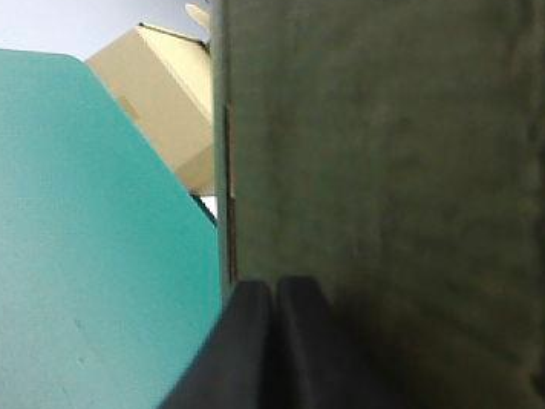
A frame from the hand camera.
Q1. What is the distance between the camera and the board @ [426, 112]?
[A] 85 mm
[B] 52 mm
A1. A

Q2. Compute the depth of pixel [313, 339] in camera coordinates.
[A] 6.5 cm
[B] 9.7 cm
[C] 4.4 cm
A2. B

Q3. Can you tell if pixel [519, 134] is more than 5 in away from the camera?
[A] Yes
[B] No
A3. B

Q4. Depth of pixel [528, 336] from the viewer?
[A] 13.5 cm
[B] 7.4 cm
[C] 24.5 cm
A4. B

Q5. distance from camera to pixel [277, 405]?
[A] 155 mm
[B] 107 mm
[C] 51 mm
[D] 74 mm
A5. B

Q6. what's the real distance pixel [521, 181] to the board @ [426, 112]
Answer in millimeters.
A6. 16 mm.

